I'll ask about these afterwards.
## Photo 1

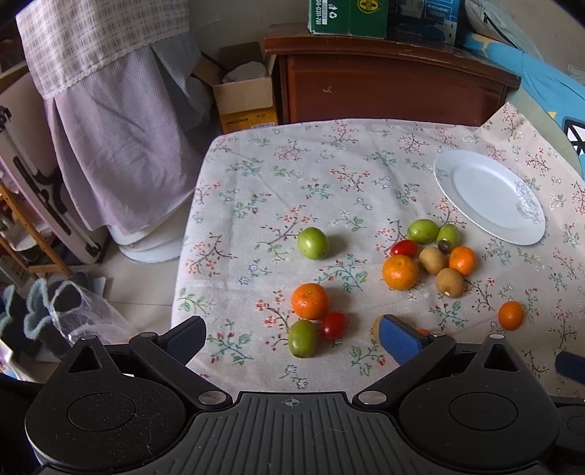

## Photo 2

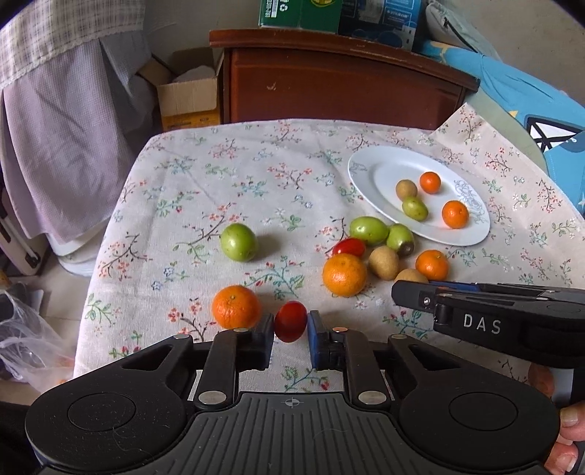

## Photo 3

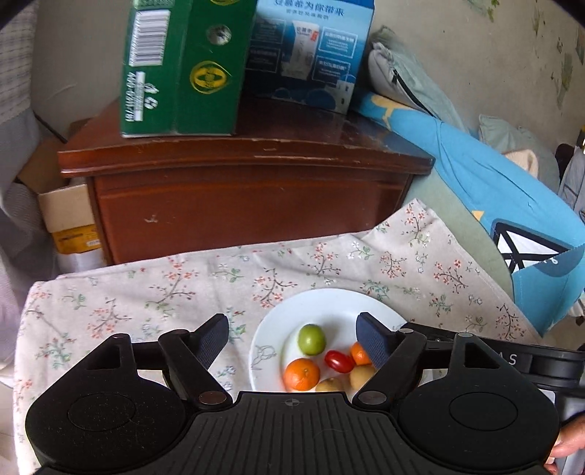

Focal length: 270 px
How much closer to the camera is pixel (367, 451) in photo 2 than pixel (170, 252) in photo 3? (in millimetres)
279 mm
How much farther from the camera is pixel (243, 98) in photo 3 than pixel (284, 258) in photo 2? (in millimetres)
191 mm
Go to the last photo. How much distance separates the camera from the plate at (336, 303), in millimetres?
Approximately 323 mm
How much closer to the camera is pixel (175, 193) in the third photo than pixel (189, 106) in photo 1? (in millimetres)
199 mm
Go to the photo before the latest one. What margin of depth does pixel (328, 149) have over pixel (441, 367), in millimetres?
Approximately 304 mm
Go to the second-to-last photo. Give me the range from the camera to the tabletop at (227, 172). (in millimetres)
Approximately 317 mm
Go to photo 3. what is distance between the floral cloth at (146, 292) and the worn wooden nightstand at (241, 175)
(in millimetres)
Approximately 175 mm
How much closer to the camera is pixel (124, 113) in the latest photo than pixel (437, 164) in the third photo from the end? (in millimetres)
158 mm
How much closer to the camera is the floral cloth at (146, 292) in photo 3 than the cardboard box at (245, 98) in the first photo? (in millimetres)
217 mm
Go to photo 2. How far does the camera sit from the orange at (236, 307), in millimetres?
Approximately 170 mm
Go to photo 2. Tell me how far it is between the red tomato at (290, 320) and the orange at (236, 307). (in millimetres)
Approximately 44 mm
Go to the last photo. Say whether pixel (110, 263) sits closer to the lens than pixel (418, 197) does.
Yes
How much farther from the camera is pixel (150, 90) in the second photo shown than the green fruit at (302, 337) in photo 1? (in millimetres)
218 mm
